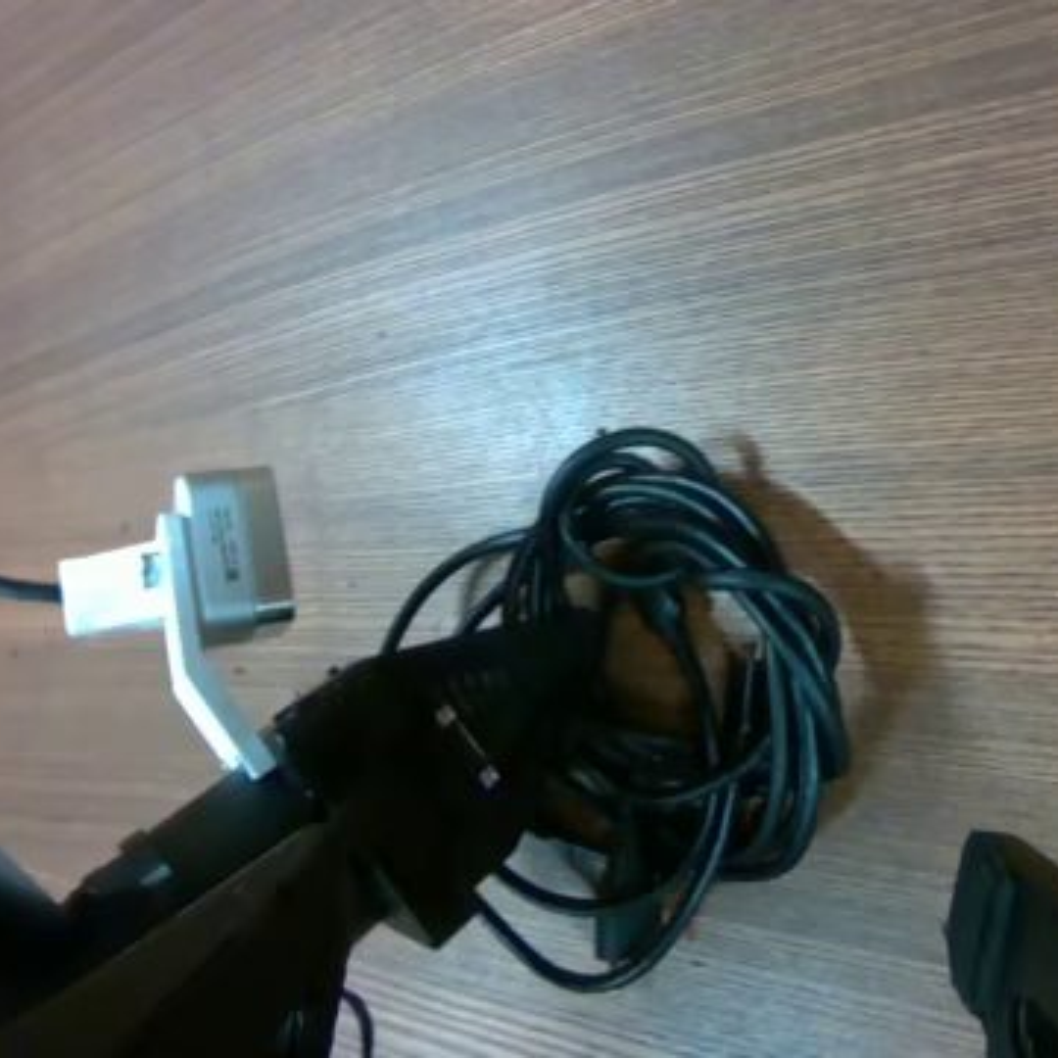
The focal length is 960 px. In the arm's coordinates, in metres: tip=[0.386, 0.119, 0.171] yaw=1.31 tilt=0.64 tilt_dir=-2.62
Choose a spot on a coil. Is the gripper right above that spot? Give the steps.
Coil: pixel (692, 662)
Spot straight below the gripper: (986, 664)
Gap right in the picture: about -0.085 m
Gap up in the picture: about -0.004 m
Picture right, in the arm's axes = (cos(yaw), sin(yaw)) = (cos(1.31), sin(1.31)) = (0.258, 0.966)
Picture up, in the arm's axes = (-sin(yaw), cos(yaw)) = (-0.966, 0.258)
Move = gap right * picture right + gap up * picture up = -0.085 * (0.258, 0.966) + (-0.004) * (-0.966, 0.258) = (-0.018, -0.083) m
Target = tip + move = (0.386, 0.119) + (-0.018, -0.083) = (0.368, 0.036) m
Length of the move = sqrt((-0.018)^2 + (-0.083)^2) = 0.085 m
Lined up (within 0.02 m)? 0.085 >= 0.02, so no
